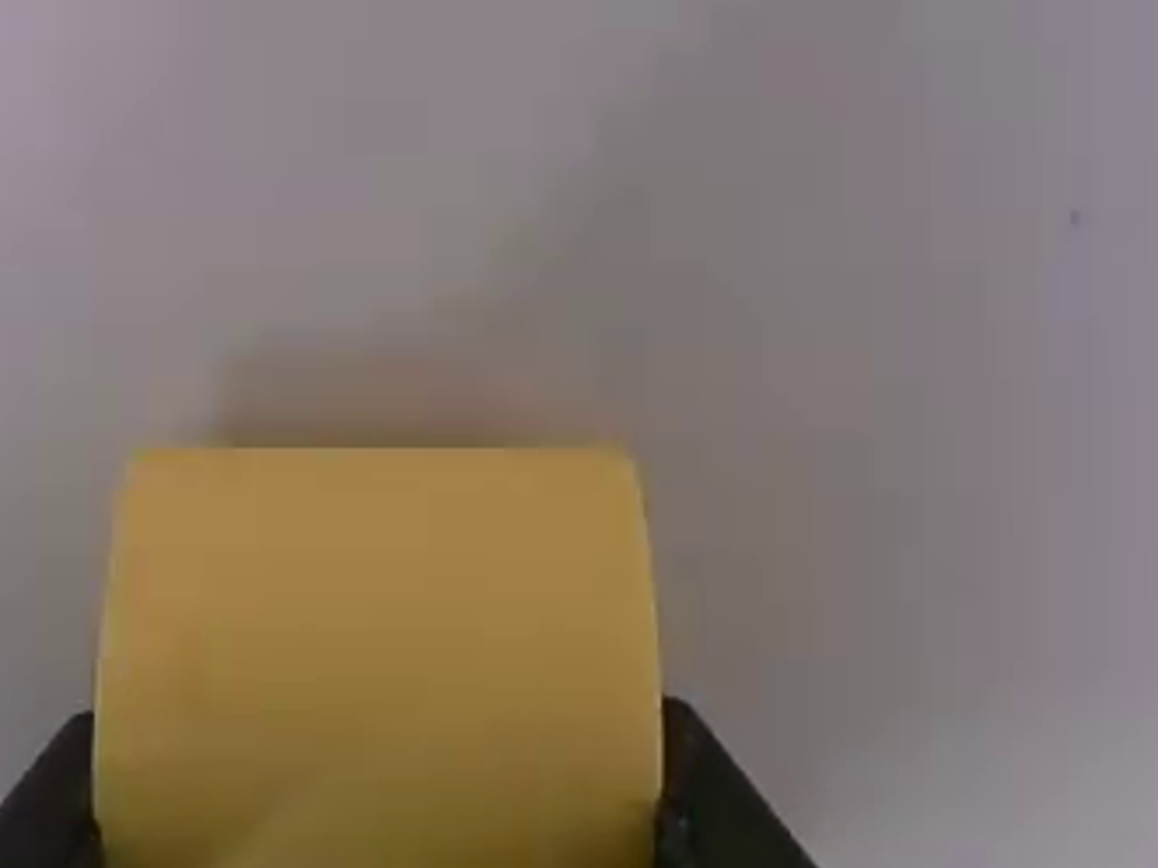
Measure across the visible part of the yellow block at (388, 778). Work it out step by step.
True size ≈ 3.1 cm
Endpoints: (96, 778), (659, 778)
Size in pixels = 659 - 96 = 563 px
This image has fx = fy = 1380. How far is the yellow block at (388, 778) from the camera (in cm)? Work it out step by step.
Depth = focal length · true size / size in pixels = 1380 · 3.1 / 563 = 7.6 cm
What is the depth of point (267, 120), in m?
0.09
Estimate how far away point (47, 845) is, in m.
0.07
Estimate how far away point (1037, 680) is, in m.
0.10
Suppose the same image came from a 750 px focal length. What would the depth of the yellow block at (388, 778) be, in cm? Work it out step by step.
Depth = focal length · true size / size in pixels = 750 · 3.1 / 563 = 4.1 cm
